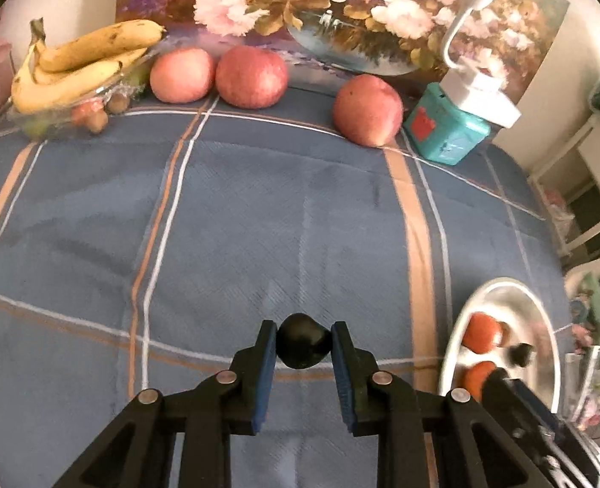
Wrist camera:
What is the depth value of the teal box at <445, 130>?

24.3cm

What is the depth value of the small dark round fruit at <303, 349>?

10.4cm

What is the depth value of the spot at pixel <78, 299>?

12.7cm

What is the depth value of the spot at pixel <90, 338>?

12.0cm

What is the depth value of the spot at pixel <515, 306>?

20.3cm

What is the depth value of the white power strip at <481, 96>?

19.7cm

